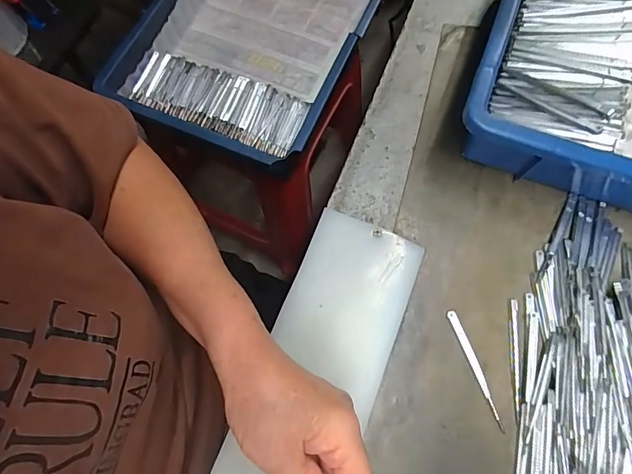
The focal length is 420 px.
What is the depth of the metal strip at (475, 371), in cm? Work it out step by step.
Opposite edges: (449, 310), (505, 431)
Actual size: about 10.5 cm
Size in pixels = sqrt((505 - 449)^2 + (431 - 310)^2) = 133 px
Distance from the camera = focal length * actual size / size in pixels = 420 * 10.5 / 133 = 33.2 cm
